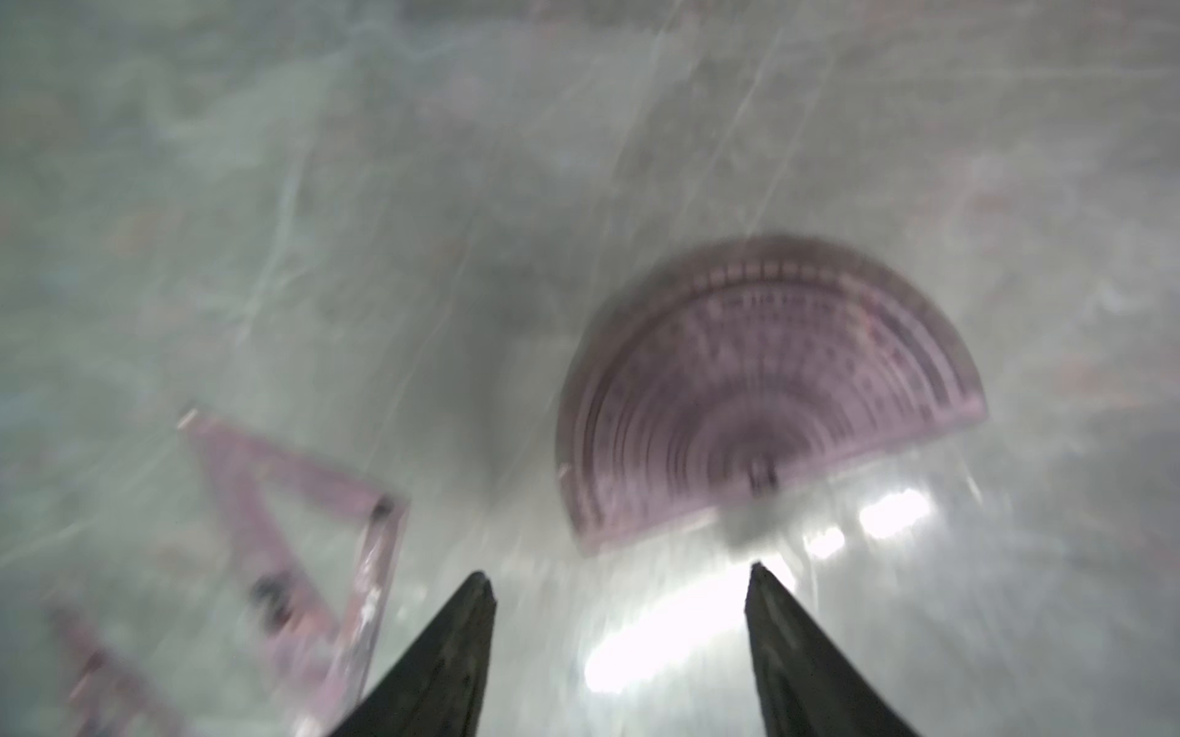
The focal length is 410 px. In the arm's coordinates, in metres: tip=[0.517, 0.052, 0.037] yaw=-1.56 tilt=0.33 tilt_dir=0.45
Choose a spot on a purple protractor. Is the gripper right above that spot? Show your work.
Purple protractor: at (772, 362)
Spot straight below the gripper: (621, 541)
Gap right in the picture ≈ 0.037 m
Gap up in the picture ≈ 0.049 m
Picture right, in the arm's axes = (cos(yaw), sin(yaw)) = (cos(-1.56), sin(-1.56)) = (0.011, -1.000)
Picture up, in the arm's axes = (-sin(yaw), cos(yaw)) = (1.000, 0.011)
Move = gap right × picture right + gap up × picture up = 0.037 × (0.011, -1.000) + 0.049 × (1.000, 0.011) = (0.049, -0.036) m
New position = tip + move = (0.517, 0.052) + (0.049, -0.036) = (0.566, 0.016) m
Length of the move = √(0.049² + (-0.036)²) = 0.061 m
Lined up (within 0.02 m)? 0.061 ≥ 0.02, so no
